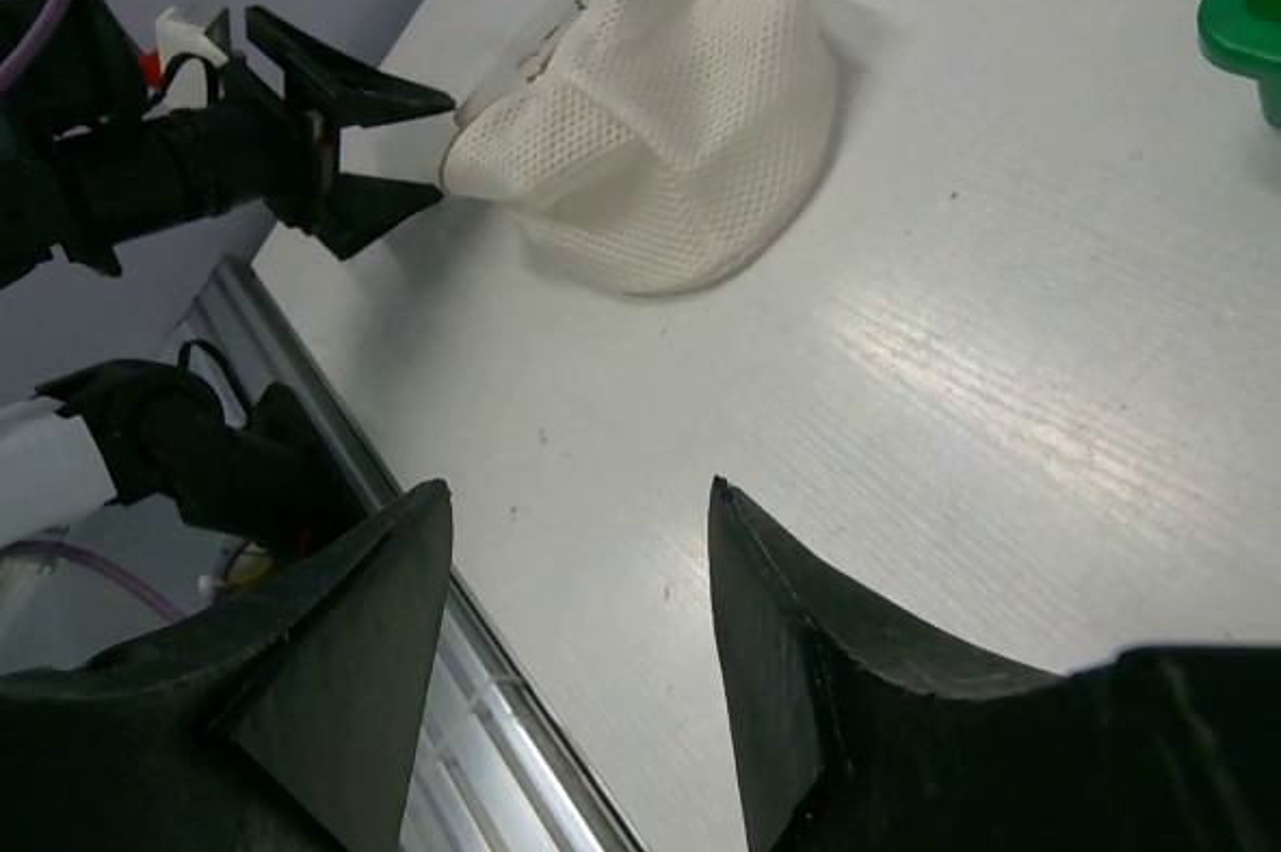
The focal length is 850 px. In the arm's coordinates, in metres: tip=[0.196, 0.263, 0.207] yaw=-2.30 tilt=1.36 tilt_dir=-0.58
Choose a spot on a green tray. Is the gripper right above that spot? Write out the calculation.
Green tray: pixel (1240, 11)
Spot straight below the gripper: (943, 646)
Error right in the picture ≈ 0.131 m
Error up in the picture ≈ 0.158 m
Picture right, in the arm's axes = (cos(yaw), sin(yaw)) = (cos(-2.30), sin(-2.30)) = (-0.666, -0.746)
Picture up, in the arm's axes = (-sin(yaw), cos(yaw)) = (0.746, -0.666)
Move = error right × picture right + error up × picture up = 0.131 × (-0.666, -0.746) + 0.158 × (0.746, -0.666) = (0.031, -0.203) m
New position = tip + move = (0.196, 0.263) + (0.031, -0.203) = (0.227, 0.060) m
Length of the move = √(0.031² + (-0.203)²) = 0.205 m
Lined up (within 0.02 m)? 0.205 ≥ 0.02, so no
